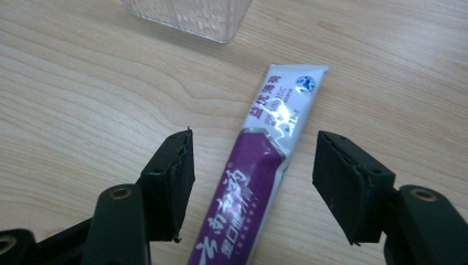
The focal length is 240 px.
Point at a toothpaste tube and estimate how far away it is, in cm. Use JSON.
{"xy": [275, 120], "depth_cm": 15.6}
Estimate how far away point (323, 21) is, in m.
0.210
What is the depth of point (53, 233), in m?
0.148
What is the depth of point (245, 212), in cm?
13.3
